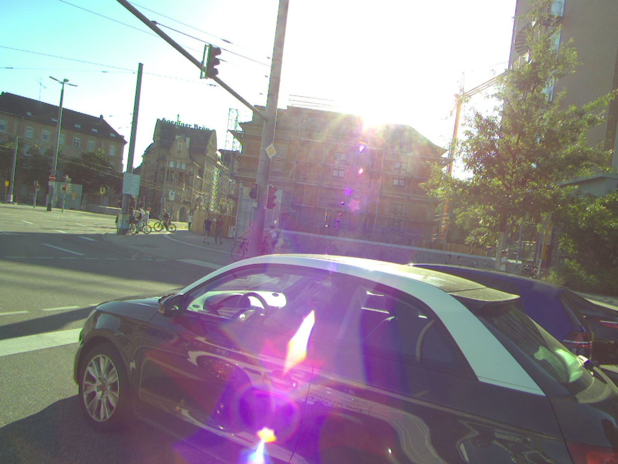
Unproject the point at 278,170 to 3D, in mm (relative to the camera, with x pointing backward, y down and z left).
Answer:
(-38786, -5916, 2968)

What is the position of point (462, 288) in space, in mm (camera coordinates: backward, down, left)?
(-1955, 284, -811)

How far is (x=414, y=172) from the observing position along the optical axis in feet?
123

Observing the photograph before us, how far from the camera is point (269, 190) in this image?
13.8 m

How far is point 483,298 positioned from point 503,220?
8.70m

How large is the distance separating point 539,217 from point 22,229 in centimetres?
2262

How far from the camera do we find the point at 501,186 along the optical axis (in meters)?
9.45

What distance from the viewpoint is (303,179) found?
38302mm

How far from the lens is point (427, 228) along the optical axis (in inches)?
1478

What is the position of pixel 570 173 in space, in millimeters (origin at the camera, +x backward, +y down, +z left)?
(-8773, -1352, -6233)

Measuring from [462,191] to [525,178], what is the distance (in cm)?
143

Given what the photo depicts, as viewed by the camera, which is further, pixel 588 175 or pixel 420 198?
pixel 420 198

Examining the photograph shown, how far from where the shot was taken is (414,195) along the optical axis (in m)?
37.7

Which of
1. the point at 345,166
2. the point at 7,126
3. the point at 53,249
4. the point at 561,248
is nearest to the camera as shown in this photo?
the point at 53,249

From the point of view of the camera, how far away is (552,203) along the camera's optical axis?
825cm

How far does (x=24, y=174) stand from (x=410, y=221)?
70.1m

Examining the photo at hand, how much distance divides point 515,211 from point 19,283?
1050 cm

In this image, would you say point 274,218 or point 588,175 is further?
point 274,218

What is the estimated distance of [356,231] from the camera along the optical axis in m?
37.3

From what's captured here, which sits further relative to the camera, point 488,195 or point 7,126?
point 7,126

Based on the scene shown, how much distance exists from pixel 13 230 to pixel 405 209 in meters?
30.3

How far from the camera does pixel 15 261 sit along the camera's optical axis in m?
10.1

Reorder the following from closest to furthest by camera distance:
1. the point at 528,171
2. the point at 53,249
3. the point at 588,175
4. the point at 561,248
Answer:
1. the point at 528,171
2. the point at 588,175
3. the point at 53,249
4. the point at 561,248
